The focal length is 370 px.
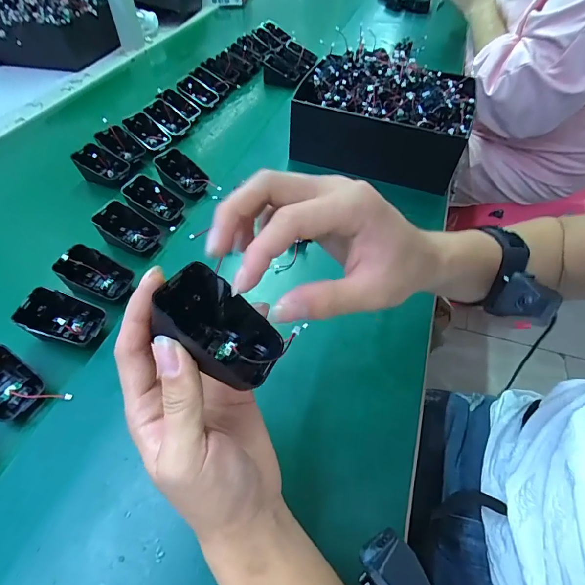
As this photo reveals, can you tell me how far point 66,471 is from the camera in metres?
0.288

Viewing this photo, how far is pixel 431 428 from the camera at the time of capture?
44.4cm

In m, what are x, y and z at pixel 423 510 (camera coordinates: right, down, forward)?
(0.140, 0.234, 0.398)

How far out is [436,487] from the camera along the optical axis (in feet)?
1.359

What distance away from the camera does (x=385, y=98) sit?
505 mm

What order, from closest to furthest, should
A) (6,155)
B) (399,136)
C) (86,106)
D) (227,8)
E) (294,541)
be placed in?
1. (294,541)
2. (399,136)
3. (6,155)
4. (86,106)
5. (227,8)

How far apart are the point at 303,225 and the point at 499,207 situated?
36.11 inches

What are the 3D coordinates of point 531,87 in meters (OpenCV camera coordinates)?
(0.423, -0.362, 0.657)

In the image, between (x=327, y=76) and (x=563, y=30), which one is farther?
(x=563, y=30)

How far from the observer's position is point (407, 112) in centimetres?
49.7

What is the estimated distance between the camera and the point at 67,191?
0.979 meters

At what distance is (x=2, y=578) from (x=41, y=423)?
0.106 m

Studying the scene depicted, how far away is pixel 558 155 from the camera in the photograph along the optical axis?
2.617 feet

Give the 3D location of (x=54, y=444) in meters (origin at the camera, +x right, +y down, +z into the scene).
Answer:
(-0.194, 0.123, 0.302)

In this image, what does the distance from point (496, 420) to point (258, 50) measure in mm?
872

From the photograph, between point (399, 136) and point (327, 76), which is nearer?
point (399, 136)

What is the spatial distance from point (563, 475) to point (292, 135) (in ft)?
1.620

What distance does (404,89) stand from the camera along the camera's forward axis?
0.497m

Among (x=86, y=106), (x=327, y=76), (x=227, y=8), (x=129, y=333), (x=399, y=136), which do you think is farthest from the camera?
(x=227, y=8)

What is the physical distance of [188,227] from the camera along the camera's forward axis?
1.678ft

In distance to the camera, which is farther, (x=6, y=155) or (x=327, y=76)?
(x=6, y=155)

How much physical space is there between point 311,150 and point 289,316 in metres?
0.414

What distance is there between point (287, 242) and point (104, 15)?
3.211ft
